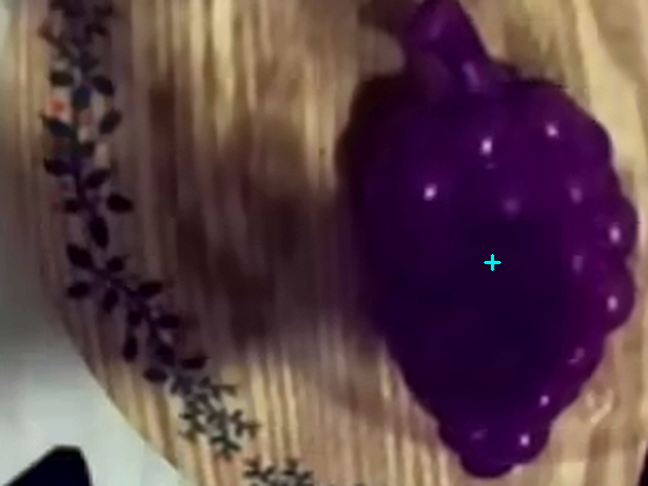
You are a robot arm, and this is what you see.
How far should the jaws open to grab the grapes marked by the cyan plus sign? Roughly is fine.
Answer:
9cm
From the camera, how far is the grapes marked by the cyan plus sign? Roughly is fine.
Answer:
23cm
